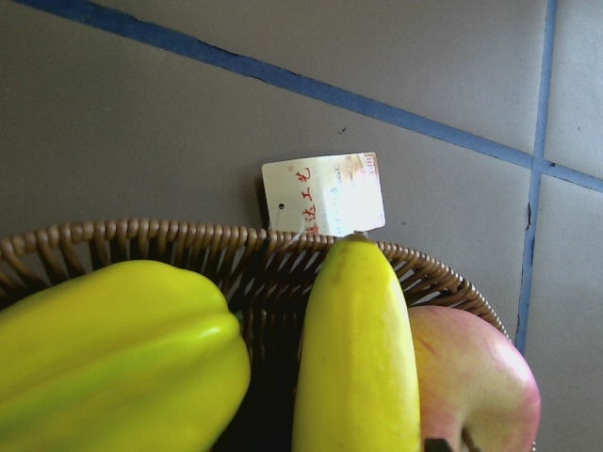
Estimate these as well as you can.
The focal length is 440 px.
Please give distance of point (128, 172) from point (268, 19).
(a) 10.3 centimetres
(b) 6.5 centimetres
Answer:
(a)
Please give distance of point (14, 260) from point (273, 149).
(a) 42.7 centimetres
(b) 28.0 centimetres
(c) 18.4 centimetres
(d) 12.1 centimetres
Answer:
(d)
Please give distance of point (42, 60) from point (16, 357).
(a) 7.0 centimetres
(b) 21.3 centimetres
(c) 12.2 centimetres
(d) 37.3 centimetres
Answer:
(c)
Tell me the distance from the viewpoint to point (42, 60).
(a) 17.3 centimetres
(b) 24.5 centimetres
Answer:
(a)
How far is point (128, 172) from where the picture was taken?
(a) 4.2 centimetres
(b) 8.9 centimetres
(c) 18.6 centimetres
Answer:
(c)
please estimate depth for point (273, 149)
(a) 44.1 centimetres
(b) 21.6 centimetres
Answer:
(b)
